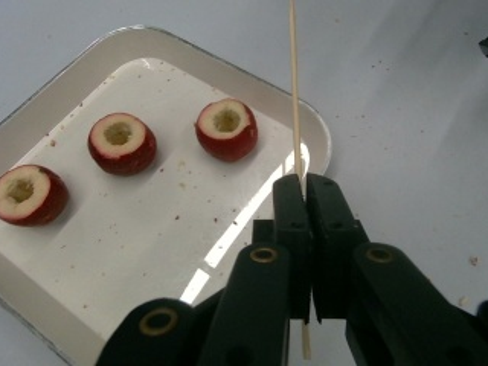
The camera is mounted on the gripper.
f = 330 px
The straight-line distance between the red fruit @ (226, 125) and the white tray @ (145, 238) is 3 inches.
